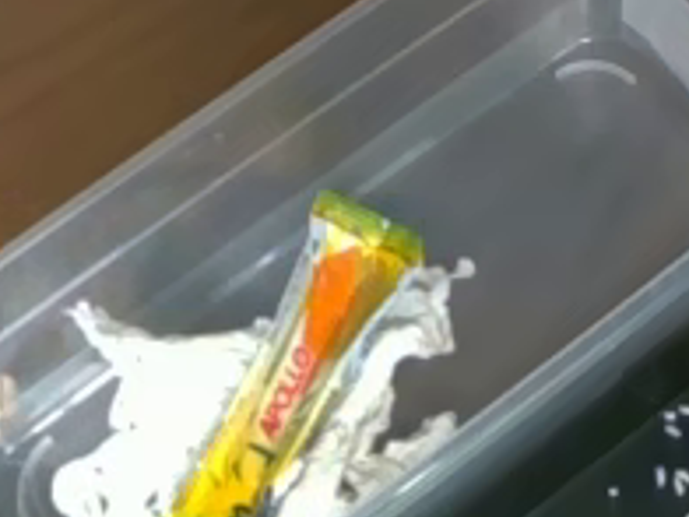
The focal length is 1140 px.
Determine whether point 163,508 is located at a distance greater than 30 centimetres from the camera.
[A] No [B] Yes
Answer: [B] Yes
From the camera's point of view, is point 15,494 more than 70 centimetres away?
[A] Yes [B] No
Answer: [B] No
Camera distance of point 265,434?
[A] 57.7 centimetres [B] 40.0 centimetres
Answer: [B] 40.0 centimetres
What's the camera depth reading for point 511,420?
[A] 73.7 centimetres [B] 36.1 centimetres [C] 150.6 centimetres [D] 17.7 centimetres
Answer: [B] 36.1 centimetres
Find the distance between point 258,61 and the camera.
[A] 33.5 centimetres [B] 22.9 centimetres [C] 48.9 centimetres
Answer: [C] 48.9 centimetres
